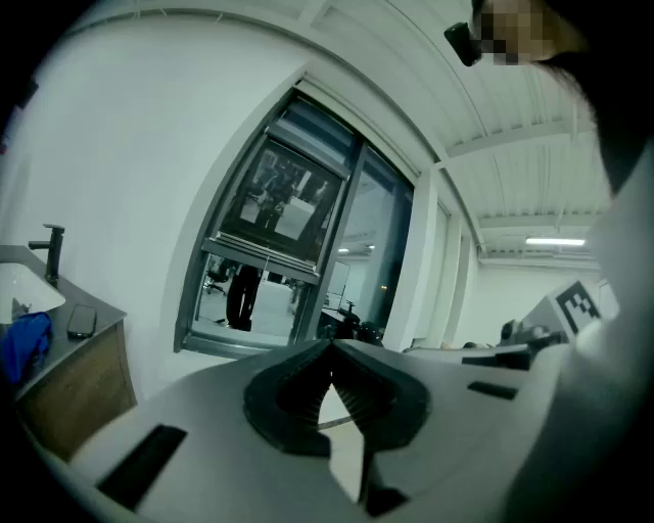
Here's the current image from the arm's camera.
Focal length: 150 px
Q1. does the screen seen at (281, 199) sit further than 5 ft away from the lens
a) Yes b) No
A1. b

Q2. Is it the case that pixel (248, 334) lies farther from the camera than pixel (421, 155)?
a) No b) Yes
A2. a

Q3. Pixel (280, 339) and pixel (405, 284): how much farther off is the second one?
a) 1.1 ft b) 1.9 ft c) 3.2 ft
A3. a

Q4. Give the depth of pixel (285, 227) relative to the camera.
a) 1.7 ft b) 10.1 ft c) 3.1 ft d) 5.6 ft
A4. c

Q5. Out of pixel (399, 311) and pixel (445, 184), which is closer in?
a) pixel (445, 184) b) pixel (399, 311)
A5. b

